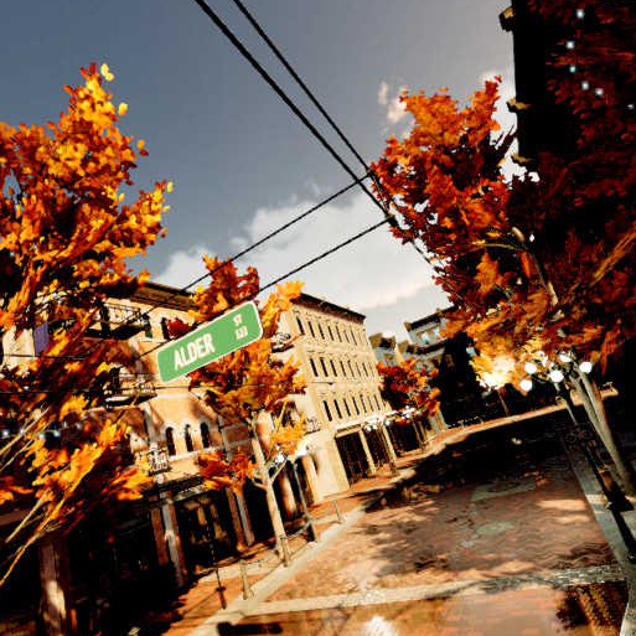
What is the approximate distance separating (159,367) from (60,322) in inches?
373

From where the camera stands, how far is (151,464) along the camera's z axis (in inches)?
553

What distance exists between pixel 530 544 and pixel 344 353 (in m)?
23.9

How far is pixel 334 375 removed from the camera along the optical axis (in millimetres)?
29052

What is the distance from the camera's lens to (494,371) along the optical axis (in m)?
10.4

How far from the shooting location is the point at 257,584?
35.7 ft

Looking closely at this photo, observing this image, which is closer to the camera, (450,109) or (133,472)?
(133,472)

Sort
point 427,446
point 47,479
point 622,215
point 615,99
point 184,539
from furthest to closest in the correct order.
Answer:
point 427,446
point 184,539
point 622,215
point 47,479
point 615,99

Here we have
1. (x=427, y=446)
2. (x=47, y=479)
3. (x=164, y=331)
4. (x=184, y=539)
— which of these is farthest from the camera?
(x=427, y=446)

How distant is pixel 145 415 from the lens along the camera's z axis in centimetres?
1458

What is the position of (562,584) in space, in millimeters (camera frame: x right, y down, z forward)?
(3976, 4391, 6808)

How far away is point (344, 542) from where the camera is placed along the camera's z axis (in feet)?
43.2

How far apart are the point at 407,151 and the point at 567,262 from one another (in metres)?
5.17

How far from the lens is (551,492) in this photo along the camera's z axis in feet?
39.6

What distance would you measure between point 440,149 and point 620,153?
6481mm

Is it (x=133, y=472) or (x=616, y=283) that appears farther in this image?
(x=616, y=283)

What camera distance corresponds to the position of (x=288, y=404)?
24049mm

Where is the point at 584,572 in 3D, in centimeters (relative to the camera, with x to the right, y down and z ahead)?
(445, 429, 701)

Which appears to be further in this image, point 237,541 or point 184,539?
point 237,541

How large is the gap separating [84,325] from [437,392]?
31839mm

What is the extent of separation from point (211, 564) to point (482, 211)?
50.1 ft

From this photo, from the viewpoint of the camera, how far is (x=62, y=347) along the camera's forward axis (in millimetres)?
9043

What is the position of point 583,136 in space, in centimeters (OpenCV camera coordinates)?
(929, -637, 1490)
